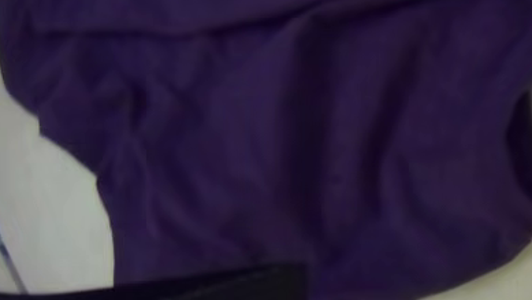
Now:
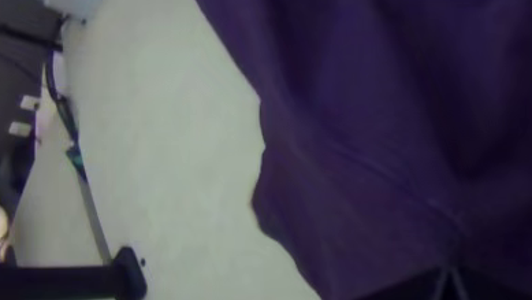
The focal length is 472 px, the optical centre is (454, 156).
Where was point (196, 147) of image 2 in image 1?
[82, 214]
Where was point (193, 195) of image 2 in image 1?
[91, 257]
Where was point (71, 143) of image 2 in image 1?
out of view
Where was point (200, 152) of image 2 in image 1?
[87, 219]
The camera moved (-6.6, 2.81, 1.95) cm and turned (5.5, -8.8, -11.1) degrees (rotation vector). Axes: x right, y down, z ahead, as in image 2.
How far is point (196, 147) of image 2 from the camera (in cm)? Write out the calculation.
In image 1: (82, 214)
Lens distortion: too large to triangulate
Estimated depth ≈ 29.6 cm
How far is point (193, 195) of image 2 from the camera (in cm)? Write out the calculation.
In image 1: (91, 257)
Lens distortion: too large to triangulate
Estimated depth ≈ 29.2 cm
